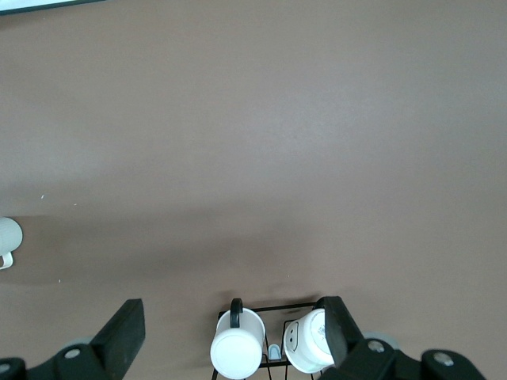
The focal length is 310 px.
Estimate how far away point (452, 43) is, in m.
0.58
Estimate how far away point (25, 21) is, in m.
0.61
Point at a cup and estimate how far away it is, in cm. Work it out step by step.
Position in the image: (238, 340)
Edges: (215, 333), (262, 346)
Span in the image = √((262 − 215)² + (346 − 333)²) = 49 px
Actual span ≈ 8.2 cm
Distance = focal length × actual span ÷ span in the image = 310 × 8.2 ÷ 49 = 51.9 cm
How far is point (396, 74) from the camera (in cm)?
59.4
